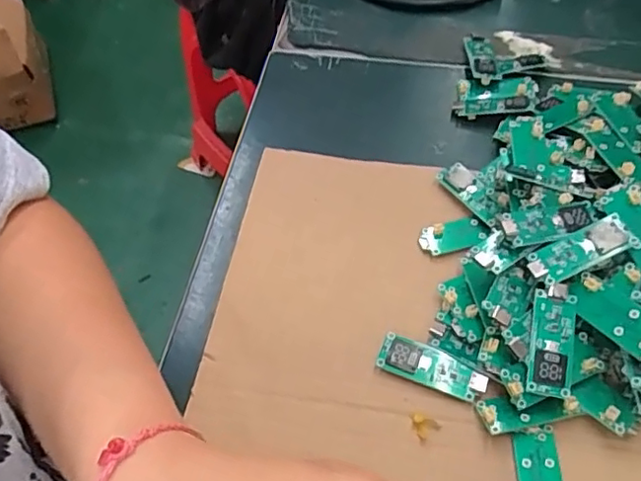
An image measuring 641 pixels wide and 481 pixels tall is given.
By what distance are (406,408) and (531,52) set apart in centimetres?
26.9

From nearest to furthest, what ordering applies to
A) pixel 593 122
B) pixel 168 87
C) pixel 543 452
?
pixel 543 452 < pixel 593 122 < pixel 168 87

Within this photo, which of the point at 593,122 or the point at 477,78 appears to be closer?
the point at 593,122

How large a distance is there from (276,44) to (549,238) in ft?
0.791

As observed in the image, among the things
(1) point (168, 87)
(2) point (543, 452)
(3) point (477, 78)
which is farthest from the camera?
(1) point (168, 87)

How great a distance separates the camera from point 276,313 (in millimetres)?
306

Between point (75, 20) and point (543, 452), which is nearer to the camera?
point (543, 452)

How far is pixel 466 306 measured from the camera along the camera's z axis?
0.962 ft

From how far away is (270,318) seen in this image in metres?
0.305

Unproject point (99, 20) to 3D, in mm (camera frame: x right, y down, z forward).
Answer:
(-542, -540, 1497)

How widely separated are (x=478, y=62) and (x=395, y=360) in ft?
0.721

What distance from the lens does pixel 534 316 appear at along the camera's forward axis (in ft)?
0.895

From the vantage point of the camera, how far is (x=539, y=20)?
1.430 feet

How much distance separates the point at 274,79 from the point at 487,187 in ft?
0.534

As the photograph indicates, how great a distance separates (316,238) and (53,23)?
4.763ft

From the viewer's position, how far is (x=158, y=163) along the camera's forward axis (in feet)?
4.325

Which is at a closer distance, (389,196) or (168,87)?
(389,196)

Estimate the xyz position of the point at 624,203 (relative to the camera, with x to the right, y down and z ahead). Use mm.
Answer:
(150, -18, 289)

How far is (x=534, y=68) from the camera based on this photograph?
0.396 meters

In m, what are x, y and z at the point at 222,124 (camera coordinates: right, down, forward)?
(-0.222, -0.263, 1.377)

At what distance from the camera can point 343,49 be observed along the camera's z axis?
0.418m

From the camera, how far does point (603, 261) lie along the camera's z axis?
277 millimetres

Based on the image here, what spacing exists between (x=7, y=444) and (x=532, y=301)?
23.3 cm
